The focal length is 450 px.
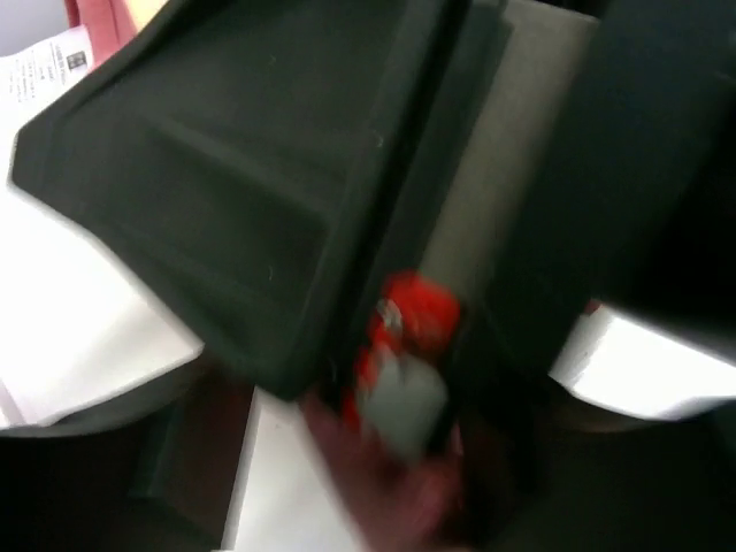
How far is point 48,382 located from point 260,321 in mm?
463

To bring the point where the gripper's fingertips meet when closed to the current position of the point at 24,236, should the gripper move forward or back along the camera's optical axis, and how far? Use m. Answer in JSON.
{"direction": "forward", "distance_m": 0.318}

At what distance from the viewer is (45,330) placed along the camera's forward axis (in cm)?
43.4

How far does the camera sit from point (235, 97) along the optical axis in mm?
64

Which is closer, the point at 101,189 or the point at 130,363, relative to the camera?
the point at 101,189

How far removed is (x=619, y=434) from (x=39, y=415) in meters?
0.505

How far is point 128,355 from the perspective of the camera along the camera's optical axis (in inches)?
16.56

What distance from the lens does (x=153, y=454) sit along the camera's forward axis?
0.073 metres

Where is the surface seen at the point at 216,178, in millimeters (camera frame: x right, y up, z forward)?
(-22, 14, 64)

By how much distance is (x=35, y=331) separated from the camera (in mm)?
435

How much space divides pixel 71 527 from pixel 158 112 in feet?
0.191

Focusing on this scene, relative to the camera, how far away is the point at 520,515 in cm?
7.3

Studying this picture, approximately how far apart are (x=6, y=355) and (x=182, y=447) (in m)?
0.470

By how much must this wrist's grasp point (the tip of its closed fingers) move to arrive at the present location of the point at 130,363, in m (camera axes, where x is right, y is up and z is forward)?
(-0.219, -0.063, 0.269)

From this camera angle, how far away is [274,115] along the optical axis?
63 millimetres

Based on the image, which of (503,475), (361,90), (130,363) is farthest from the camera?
(130,363)

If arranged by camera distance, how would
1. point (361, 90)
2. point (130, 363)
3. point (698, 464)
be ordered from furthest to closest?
point (130, 363) → point (361, 90) → point (698, 464)

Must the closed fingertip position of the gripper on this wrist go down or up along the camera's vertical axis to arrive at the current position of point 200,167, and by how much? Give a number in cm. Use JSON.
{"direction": "up", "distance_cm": 3.4}

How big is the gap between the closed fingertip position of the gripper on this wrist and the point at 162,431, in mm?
79

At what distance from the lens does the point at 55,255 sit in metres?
0.458

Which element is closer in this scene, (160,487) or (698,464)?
(698,464)

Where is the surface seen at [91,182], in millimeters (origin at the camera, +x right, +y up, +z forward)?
(-46, 15, 73)

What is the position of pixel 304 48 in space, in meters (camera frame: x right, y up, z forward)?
(-0.009, 0.031, 0.062)

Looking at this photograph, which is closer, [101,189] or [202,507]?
[101,189]

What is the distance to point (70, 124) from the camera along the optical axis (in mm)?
72

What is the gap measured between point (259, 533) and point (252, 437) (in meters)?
0.075
